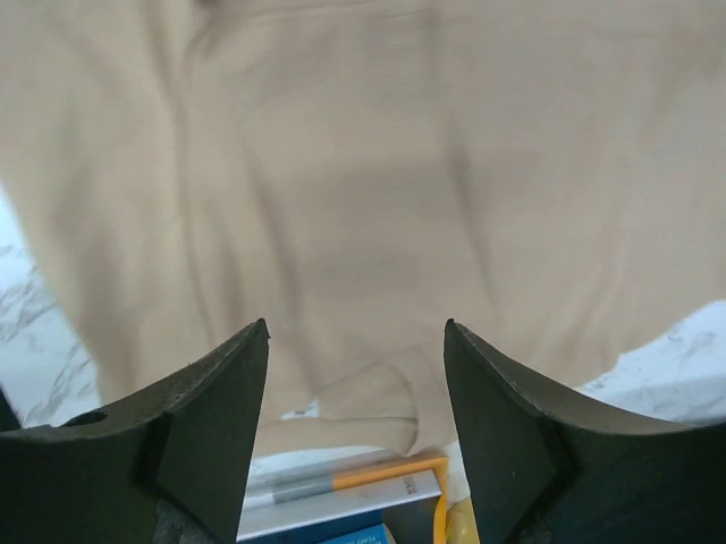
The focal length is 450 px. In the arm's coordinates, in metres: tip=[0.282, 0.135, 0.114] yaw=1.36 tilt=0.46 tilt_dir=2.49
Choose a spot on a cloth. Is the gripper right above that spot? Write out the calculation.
Cloth: pixel (356, 175)
Going straight down, the gripper lands at: (317, 232)
Offset right in the image ≈ 0.021 m
Offset up in the image ≈ 0.030 m
Image right, in the arm's axes = (cos(yaw), sin(yaw)) = (cos(1.36), sin(1.36)) = (0.209, 0.978)
Image up, in the arm's axes = (-sin(yaw), cos(yaw)) = (-0.978, 0.209)
Move = offset right * image right + offset up * image up = 0.021 * (0.209, 0.978) + 0.030 * (-0.978, 0.209) = (-0.025, 0.027) m
New position = tip + move = (0.282, 0.135) + (-0.025, 0.027) = (0.257, 0.162) m
Distance to move = sqrt((-0.025)^2 + 0.027^2) = 0.037 m
Lined up (within 0.02 m)? 0.037 >= 0.02, so no
